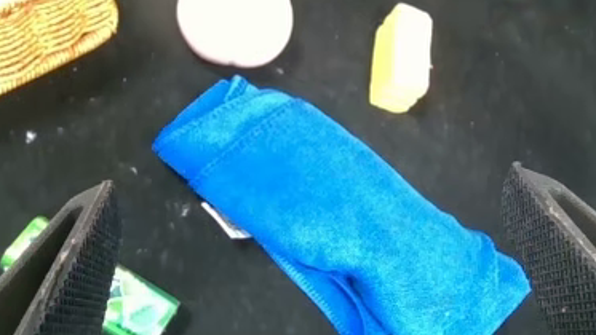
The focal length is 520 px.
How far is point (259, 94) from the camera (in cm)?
29.3
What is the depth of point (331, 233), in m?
0.255
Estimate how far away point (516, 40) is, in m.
0.420
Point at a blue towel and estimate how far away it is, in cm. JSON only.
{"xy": [405, 276], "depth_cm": 25.2}
